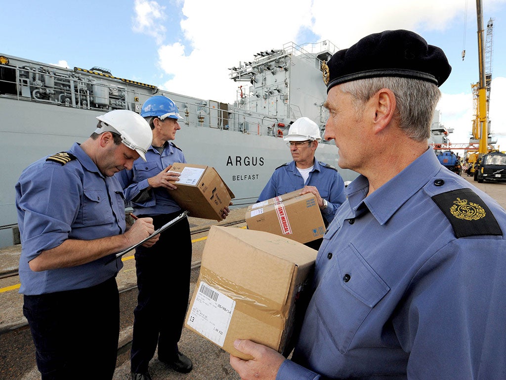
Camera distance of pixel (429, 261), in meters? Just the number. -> 0.544
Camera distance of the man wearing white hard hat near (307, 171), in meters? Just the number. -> 1.753
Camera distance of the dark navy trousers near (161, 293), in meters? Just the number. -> 1.470
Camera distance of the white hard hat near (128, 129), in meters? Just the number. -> 1.123
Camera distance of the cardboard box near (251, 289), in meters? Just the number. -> 0.706
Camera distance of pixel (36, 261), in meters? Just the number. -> 0.902
